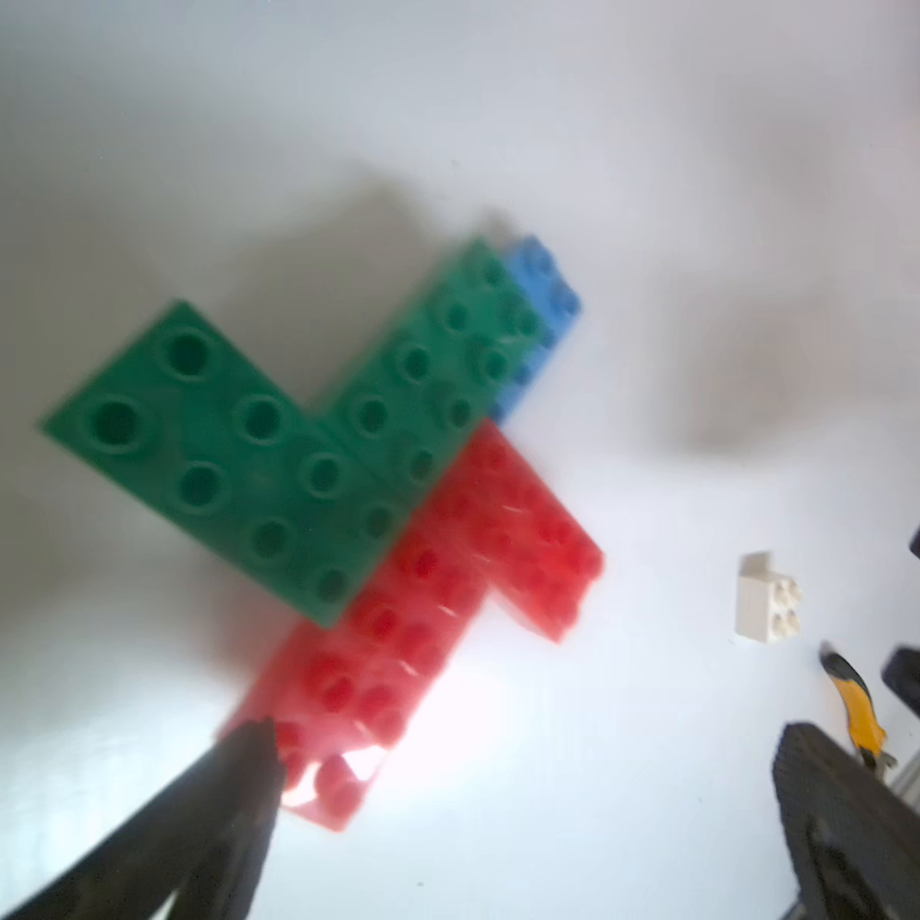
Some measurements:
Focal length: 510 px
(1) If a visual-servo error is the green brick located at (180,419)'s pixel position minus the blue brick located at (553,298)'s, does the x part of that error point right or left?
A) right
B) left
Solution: B
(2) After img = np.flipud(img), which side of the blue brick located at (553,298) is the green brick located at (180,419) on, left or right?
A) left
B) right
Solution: A
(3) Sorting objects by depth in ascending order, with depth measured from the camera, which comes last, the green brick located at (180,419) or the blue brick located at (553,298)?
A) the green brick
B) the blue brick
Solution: B
